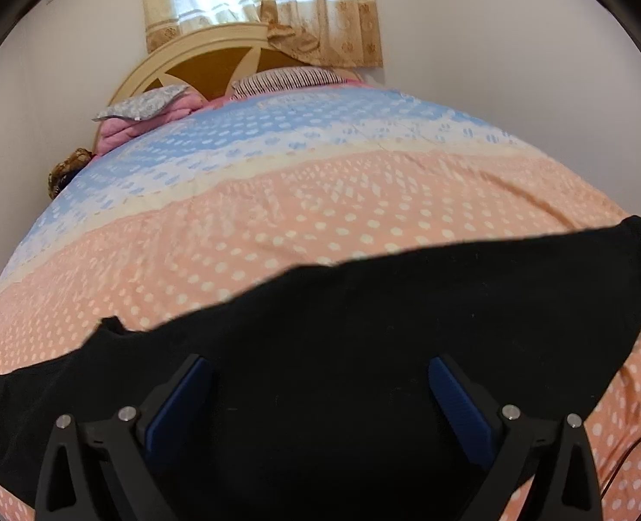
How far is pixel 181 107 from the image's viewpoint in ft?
3.338

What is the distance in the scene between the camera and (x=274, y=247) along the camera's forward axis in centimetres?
20.0

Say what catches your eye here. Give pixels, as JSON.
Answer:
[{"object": "curtained window", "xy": [260, 17]}, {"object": "thin cable", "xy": [636, 443]}]

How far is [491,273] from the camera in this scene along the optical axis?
0.466ft

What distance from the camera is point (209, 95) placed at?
52.12 inches

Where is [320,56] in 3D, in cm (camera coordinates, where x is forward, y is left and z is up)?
(132.7, -0.2, 131.9)

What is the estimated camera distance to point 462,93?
4.124ft

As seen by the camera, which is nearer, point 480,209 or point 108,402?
point 108,402

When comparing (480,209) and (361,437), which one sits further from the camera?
(480,209)

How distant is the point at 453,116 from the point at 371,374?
0.741 metres

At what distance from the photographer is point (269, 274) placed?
0.179 metres

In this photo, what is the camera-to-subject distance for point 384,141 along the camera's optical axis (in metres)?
0.410

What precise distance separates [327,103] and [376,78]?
4.127 ft

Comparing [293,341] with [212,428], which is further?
[293,341]

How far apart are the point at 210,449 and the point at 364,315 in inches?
3.61

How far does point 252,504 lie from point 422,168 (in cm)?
35.2

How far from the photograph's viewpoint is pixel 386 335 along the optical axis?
0.375 feet

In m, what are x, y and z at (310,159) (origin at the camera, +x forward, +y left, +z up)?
(0.357, 0.014, 0.143)
